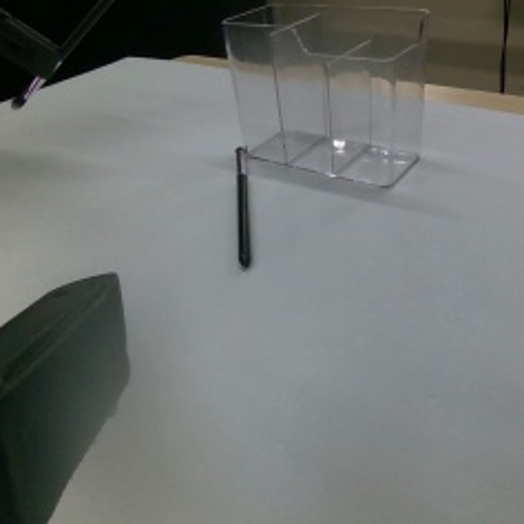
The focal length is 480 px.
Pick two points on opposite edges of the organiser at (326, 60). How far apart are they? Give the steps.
True span ≈ 13.3 cm
Edge pixels: (235, 91), (422, 98)
Apparent span = √((422 - 235)² + (98 - 91)²) = 187 px
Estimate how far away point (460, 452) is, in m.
0.173
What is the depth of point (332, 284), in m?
0.252
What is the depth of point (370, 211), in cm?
30.6
